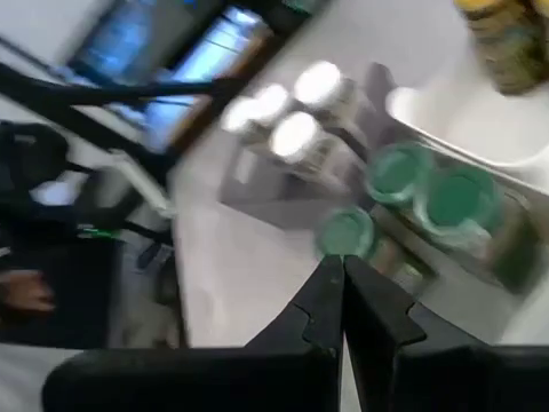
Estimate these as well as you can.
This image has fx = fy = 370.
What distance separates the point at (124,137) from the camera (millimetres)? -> Depth: 700 millimetres.
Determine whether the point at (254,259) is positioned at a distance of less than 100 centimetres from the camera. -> Yep.
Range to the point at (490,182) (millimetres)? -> The point at (490,182) sits about 187 millimetres away.
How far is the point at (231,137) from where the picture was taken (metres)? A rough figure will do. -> Estimated at 0.65 metres.
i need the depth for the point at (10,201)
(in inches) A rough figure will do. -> 29 inches.
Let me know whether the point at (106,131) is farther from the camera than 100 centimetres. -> Nope.
